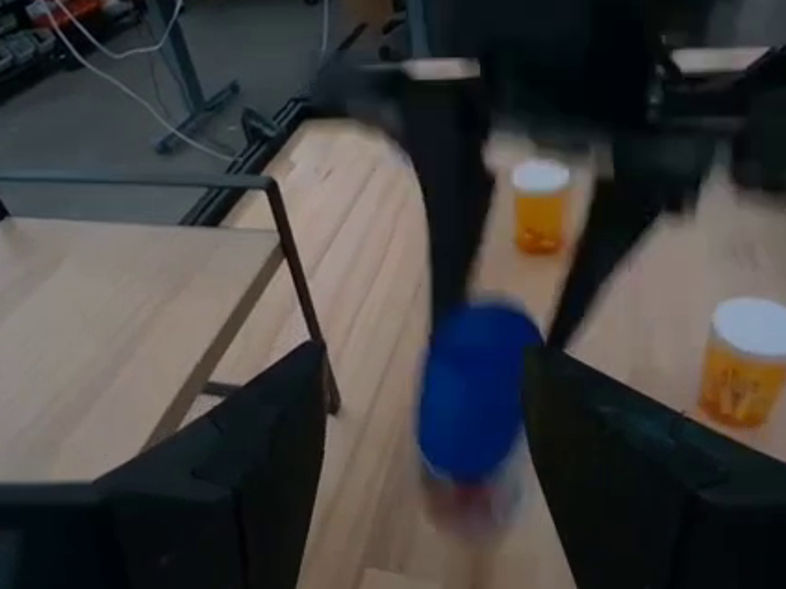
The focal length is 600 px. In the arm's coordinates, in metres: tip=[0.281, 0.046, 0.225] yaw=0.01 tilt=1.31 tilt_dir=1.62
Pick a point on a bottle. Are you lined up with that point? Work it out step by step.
Bottle: at (469, 404)
Where the gripper would land if it went straight down: below the picture
Offset right in the picture ≈ 0.009 m
Offset up in the picture ≈ 0.056 m
Picture right, in the arm's axes = (cos(yaw), sin(yaw)) = (cos(0.01), sin(0.01)) = (1.000, 0.010)
Picture up, in the arm's axes = (-sin(yaw), cos(yaw)) = (-0.010, 1.000)
Move = offset right × picture right + offset up × picture up = 0.009 × (1.000, 0.010) + 0.056 × (-0.010, 1.000) = (0.008, 0.056) m
New position = tip + move = (0.281, 0.046) + (0.008, 0.056) = (0.289, 0.102) m
Distance to move = √(0.008² + 0.056²) = 0.057 m
Lined up (within 0.02 m)? 0.057 ≥ 0.02, so no
